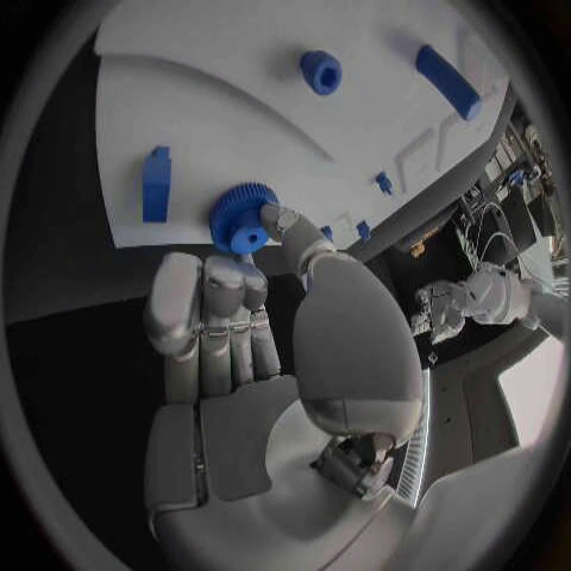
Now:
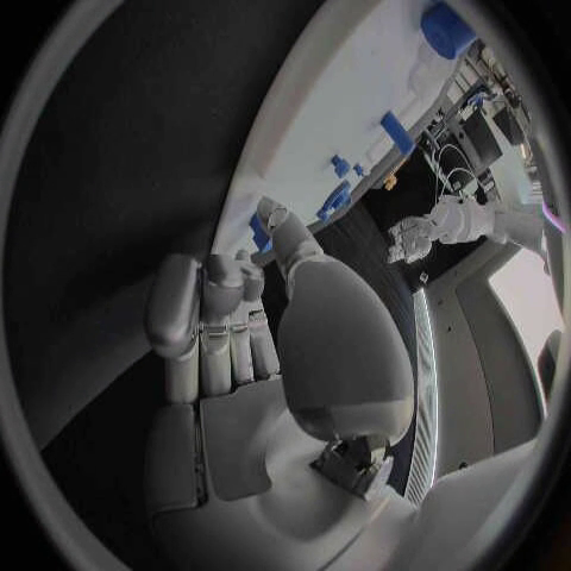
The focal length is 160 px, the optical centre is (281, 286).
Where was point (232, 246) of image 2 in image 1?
hidden
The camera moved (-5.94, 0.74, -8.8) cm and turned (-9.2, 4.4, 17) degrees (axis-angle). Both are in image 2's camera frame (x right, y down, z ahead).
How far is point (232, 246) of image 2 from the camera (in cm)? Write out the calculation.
In image 1: hidden, so can't triangulate
Depth by eye: about 15.4 cm
